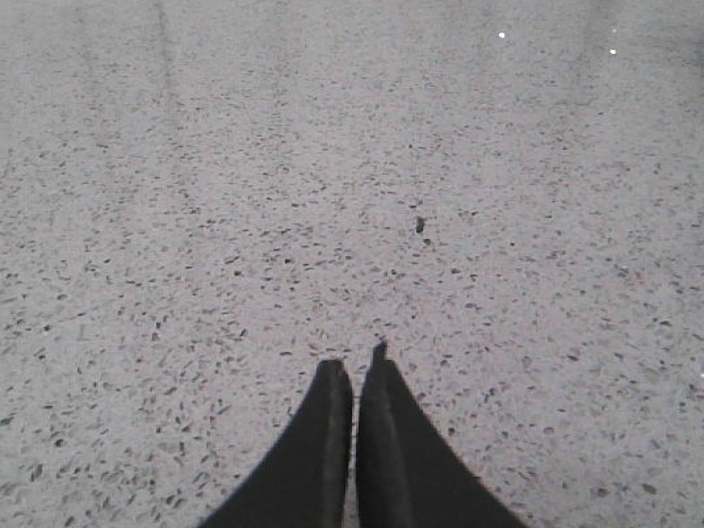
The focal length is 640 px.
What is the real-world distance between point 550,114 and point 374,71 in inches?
3.98

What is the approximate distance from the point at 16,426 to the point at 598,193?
0.682 ft

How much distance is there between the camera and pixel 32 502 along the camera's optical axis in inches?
5.91

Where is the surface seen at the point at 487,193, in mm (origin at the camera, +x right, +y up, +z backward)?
(53, 27, -249)

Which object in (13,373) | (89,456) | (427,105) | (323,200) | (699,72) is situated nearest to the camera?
(89,456)

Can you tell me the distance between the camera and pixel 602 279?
8.17 inches

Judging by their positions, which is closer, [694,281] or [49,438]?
[49,438]

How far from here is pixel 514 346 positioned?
7.30 inches

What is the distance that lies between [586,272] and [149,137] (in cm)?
19.4

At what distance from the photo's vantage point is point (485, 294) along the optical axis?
0.664 ft

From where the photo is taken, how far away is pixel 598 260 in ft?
0.71

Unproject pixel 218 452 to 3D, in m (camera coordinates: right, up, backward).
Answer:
(-0.032, -0.045, -0.159)

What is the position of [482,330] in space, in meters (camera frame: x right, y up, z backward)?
(0.038, -0.019, -0.190)

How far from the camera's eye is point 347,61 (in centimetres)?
36.3

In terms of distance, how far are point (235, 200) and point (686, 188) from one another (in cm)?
17.5

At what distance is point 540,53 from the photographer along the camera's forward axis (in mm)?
367

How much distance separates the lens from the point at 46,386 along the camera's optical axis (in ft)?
0.58

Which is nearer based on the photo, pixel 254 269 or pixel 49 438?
pixel 49 438

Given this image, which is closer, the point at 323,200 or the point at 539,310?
the point at 539,310

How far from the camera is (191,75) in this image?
0.35 metres

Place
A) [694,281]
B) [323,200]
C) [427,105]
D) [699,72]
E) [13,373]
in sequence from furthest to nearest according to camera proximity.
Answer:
[699,72], [427,105], [323,200], [694,281], [13,373]

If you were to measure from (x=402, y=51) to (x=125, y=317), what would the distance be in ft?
0.81

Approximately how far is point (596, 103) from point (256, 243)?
7.55 inches
